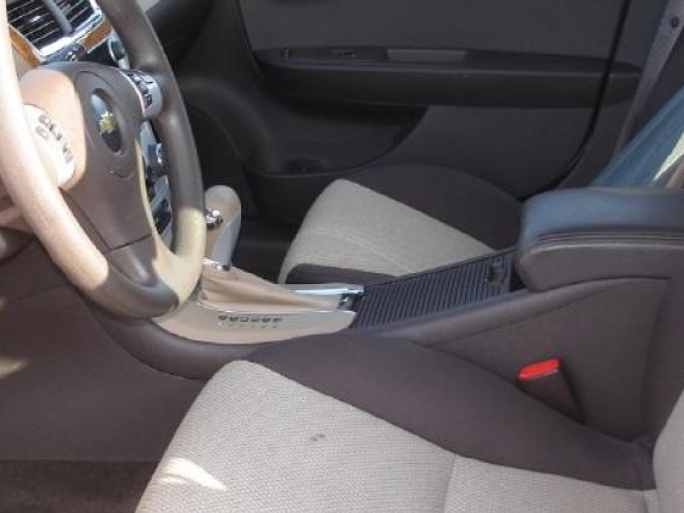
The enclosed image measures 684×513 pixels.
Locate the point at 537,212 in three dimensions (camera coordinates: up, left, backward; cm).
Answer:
(6, -28, -183)

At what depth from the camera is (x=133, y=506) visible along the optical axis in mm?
2064

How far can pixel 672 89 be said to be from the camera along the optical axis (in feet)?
7.68

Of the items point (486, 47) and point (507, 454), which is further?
point (486, 47)

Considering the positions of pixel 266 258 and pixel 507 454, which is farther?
pixel 266 258

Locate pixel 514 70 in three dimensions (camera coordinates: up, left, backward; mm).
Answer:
(394, -364, -2699)

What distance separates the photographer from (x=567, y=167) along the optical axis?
274 centimetres

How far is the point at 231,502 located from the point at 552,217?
671mm

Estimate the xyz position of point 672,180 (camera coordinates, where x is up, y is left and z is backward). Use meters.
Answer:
(0.11, -0.49, -1.90)

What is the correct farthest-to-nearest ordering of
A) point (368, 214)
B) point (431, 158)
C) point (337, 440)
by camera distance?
point (431, 158) → point (368, 214) → point (337, 440)

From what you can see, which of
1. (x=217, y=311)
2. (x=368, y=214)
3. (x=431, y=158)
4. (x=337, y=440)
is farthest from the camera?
(x=431, y=158)

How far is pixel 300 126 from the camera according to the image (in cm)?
287

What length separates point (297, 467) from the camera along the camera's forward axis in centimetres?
144

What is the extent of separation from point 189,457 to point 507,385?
1.62ft

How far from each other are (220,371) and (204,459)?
0.23 metres

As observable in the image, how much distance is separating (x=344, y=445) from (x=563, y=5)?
147 cm

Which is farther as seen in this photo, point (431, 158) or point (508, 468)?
point (431, 158)

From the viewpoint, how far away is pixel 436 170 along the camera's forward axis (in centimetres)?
257

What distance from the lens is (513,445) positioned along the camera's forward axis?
157 cm

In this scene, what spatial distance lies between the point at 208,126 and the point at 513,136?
69 centimetres

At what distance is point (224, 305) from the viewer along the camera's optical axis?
198 cm

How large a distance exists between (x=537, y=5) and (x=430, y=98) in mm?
295

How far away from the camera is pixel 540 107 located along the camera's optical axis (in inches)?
107
